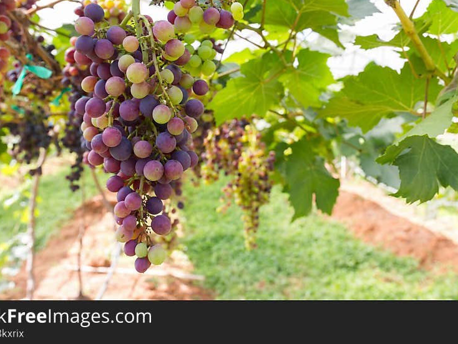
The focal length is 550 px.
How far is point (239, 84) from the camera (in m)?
0.910
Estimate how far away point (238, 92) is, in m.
0.927
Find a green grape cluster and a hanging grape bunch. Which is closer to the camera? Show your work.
Green grape cluster: at (200, 57), depth ≈ 59.7 cm
Hanging grape bunch: at (141, 115), depth ≈ 52.9 cm
Depths: 52.9 < 59.7
Answer: hanging grape bunch
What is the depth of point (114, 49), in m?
0.527
